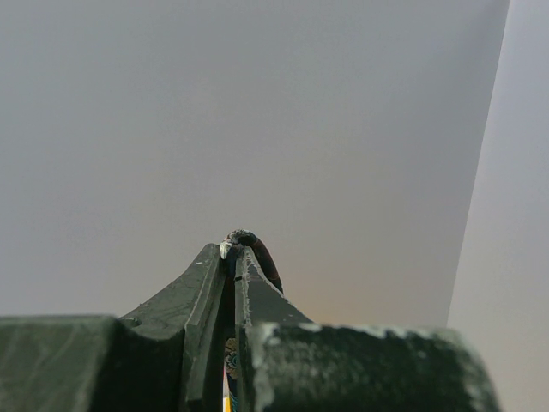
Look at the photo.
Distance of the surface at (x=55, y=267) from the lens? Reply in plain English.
I'd say 71.0 cm.
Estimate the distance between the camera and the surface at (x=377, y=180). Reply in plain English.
That's 78.7 cm.
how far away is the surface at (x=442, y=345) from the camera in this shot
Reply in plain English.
I'd say 3.4 cm.
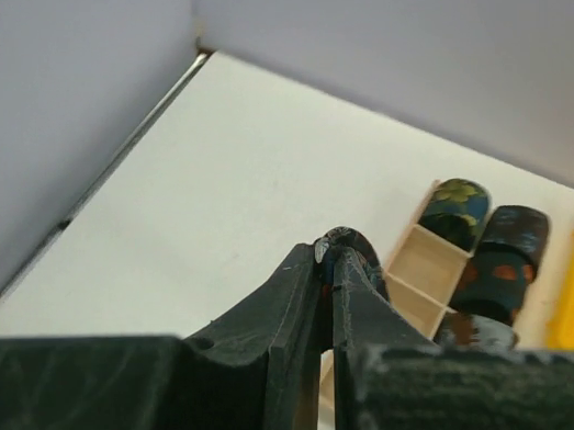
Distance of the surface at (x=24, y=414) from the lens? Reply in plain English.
I'd say 3.4 cm.
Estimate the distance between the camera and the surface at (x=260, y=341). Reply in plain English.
That's 7.8 cm.
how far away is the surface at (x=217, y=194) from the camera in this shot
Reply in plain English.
I'd say 62.6 cm.
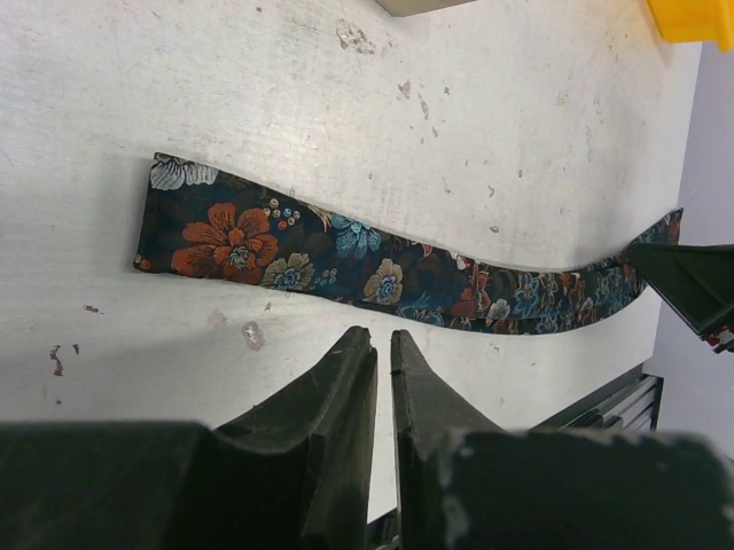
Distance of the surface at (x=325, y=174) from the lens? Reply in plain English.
I'd say 19.9 cm.
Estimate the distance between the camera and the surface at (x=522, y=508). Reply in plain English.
That's 3.0 cm.
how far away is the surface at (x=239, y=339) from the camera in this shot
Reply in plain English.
I'd say 18.2 cm.
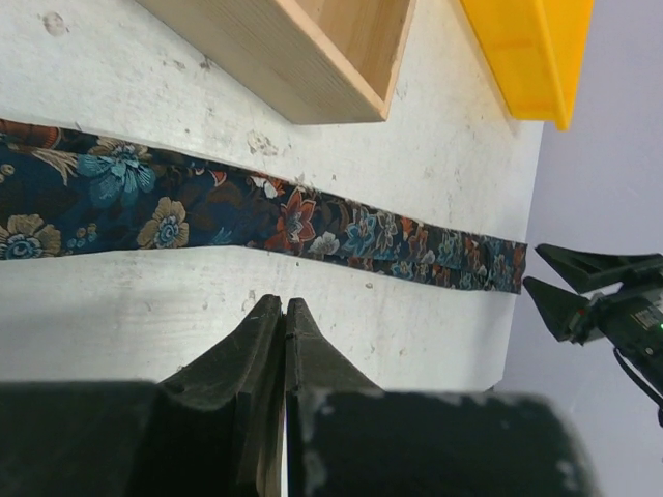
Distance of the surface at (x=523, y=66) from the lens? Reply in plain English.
I'd say 45.6 cm.
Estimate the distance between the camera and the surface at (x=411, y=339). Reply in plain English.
That's 41.0 cm.
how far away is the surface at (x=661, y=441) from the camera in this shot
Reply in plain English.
I'd say 67.9 cm.
